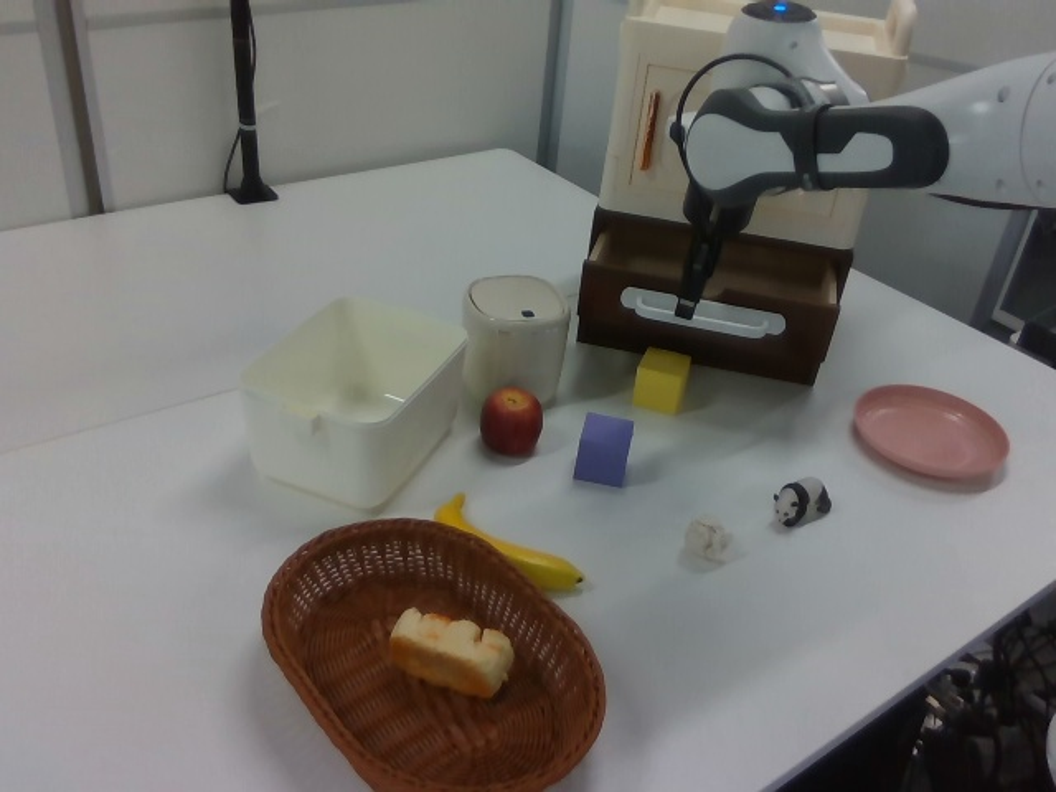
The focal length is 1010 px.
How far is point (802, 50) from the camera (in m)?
0.905
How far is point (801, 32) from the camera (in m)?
0.906
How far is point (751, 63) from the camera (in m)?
0.929
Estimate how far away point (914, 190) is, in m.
0.758
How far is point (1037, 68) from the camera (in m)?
0.692
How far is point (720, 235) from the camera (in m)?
1.065
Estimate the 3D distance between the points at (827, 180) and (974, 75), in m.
0.126
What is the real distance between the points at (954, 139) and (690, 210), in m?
0.374
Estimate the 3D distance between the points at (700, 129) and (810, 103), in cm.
9.9
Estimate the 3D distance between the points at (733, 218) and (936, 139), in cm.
33.9
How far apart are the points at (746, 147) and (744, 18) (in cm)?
15.9
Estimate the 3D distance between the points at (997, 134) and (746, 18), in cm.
30.1
